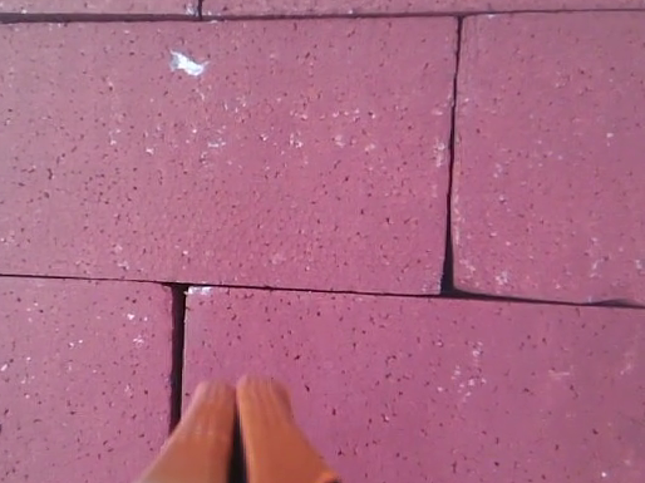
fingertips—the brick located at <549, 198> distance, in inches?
Measured from the fingertips, the brick located at <549, 198> is 7.6 inches away.
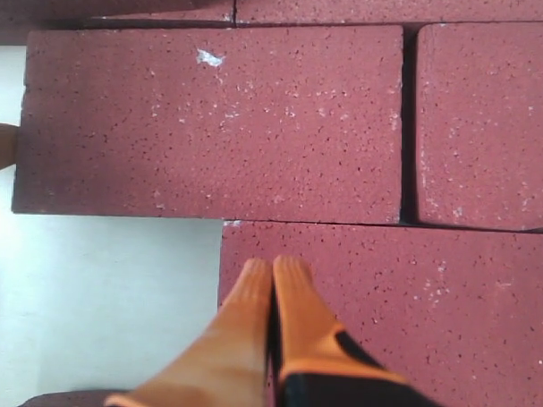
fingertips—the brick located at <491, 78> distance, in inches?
Measured from the fingertips, the brick located at <491, 78> is 7.8 inches away.
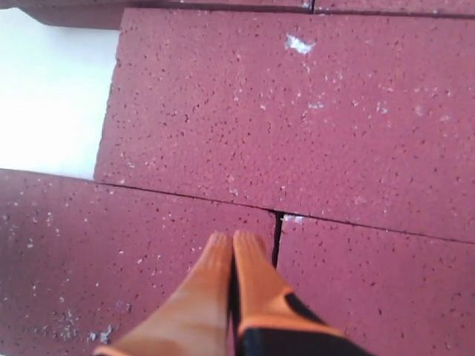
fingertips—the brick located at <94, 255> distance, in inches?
Measured from the fingertips, the brick located at <94, 255> is 6.0 inches away.
